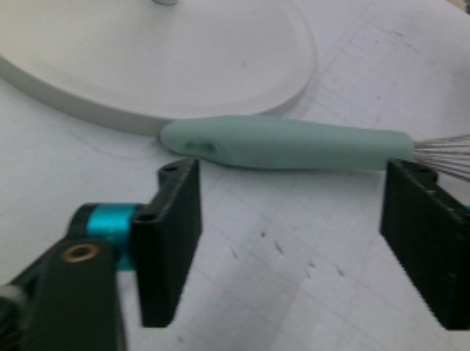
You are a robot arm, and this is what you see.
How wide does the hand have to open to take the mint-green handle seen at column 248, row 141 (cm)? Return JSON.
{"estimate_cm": 2.3}
